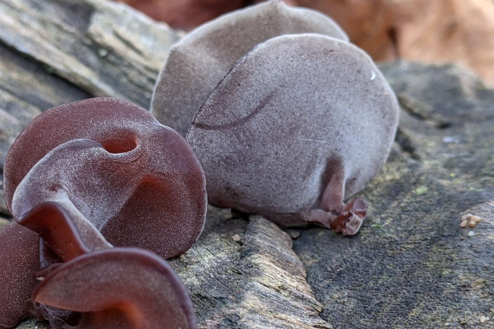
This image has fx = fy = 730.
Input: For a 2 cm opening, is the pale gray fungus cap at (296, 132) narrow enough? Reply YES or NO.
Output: NO
